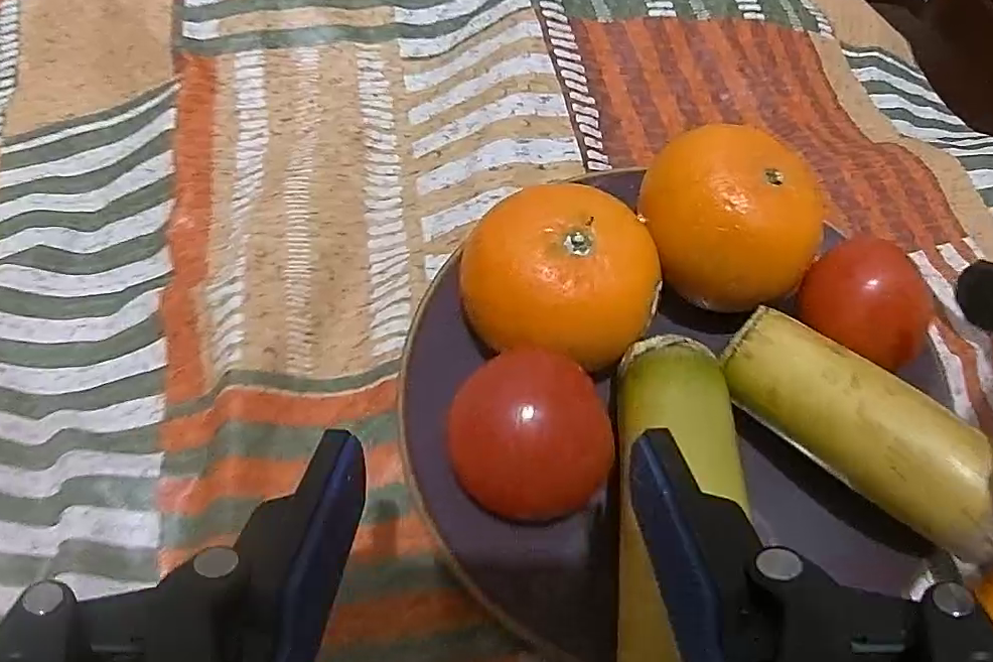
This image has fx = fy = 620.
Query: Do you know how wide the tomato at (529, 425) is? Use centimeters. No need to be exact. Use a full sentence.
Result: A gripper closing on the tomato at (529, 425) needs an opening of about 4 centimeters.
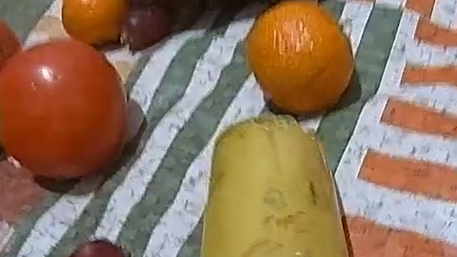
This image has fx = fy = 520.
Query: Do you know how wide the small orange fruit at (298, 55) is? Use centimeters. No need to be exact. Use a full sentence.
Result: A gripper closing on the small orange fruit at (298, 55) needs an opening of about 3 centimeters.
